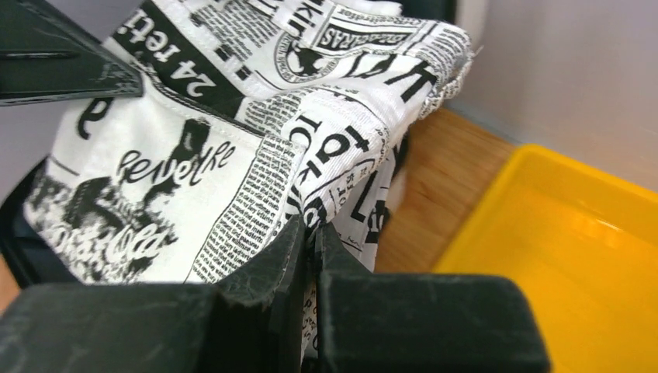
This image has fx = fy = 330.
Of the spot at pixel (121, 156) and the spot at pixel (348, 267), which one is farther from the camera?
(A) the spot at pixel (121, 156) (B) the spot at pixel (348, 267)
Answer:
A
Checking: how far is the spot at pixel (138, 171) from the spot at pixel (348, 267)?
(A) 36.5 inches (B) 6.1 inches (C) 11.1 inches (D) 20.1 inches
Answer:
B
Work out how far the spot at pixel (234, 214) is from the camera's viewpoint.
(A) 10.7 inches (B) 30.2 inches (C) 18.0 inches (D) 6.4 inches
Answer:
D
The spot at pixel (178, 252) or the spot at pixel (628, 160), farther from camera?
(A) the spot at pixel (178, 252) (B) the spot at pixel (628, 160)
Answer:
B
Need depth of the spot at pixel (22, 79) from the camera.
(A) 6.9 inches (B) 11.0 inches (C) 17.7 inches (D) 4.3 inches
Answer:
A
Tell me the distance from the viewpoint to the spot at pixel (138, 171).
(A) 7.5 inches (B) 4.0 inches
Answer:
A
